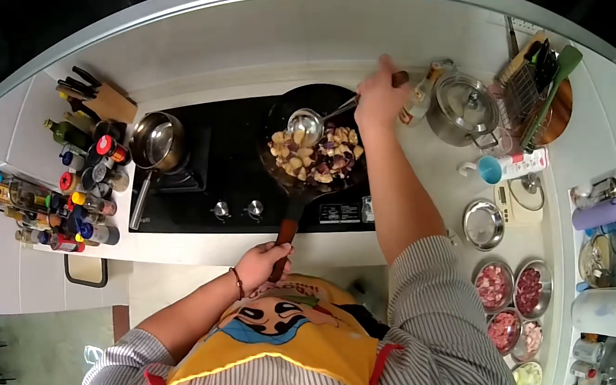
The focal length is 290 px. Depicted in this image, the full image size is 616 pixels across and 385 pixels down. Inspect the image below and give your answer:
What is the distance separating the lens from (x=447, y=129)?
0.818 meters

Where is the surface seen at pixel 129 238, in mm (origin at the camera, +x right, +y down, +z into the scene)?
(-578, 146, 799)

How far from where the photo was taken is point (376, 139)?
43.9 cm

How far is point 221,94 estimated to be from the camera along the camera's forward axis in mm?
881

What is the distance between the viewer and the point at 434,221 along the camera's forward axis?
15.82 inches

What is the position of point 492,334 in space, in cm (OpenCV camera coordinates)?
(56.5, 41.6, 65.5)

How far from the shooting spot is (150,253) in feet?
2.580

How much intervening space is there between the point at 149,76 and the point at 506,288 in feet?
4.892

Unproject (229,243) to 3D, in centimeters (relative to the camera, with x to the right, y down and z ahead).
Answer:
(-21.5, 13.8, 75.8)

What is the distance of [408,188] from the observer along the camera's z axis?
41.4cm

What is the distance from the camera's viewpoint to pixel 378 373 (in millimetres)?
212

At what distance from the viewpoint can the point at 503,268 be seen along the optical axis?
70.5cm

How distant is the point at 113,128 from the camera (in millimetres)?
867

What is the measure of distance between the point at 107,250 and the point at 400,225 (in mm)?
966

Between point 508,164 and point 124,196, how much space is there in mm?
1260
